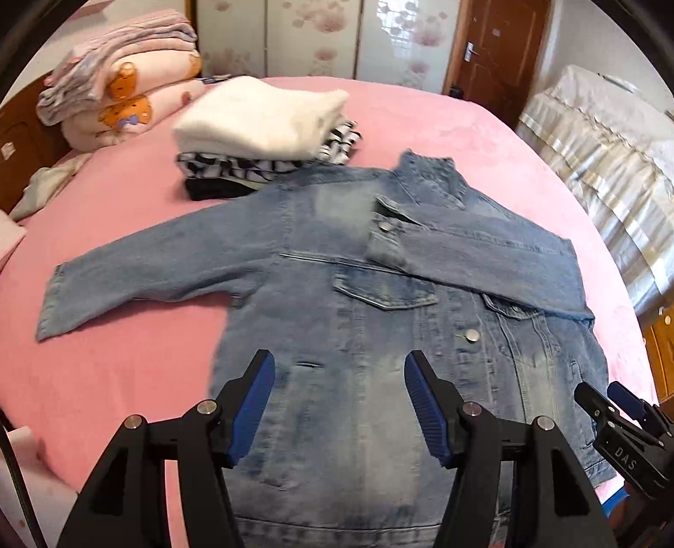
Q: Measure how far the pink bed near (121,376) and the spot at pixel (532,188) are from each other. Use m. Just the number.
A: 0.907
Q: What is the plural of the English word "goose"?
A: The plural of "goose" is "geese".
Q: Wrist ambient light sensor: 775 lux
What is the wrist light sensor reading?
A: 775 lux
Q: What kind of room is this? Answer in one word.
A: Bedroom
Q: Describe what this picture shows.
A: A two-fingered black gripper with blue pads is held over a blue denim jacket laid on a pink bed, with folded fabrics stacked behind it.
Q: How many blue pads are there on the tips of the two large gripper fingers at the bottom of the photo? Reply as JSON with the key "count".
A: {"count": 2}
